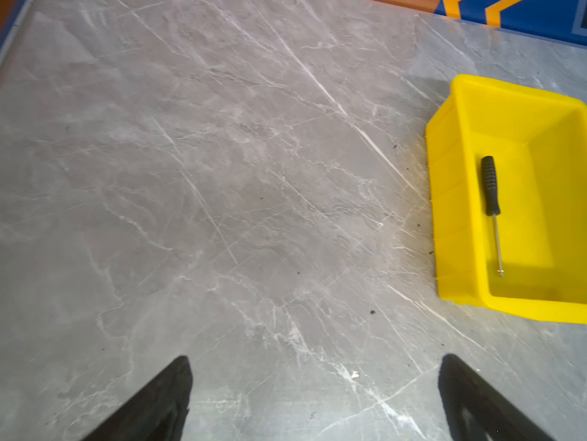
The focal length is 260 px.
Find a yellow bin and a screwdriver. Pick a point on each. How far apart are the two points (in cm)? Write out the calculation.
Yellow bin: pixel (571, 278), depth ≈ 30.1 cm
Screwdriver: pixel (487, 162), depth ≈ 33.4 cm
Gap in the image plane ≈ 15.5 cm
Depth gap = 33.4 - 30.1 = 3.3 cm
Total distance = √(gap in the image plane² + depth gap²) = √(15.5² + 3.3²) = 15.8 cm
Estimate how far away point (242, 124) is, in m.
0.314
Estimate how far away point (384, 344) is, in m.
0.266
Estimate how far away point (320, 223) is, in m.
0.292
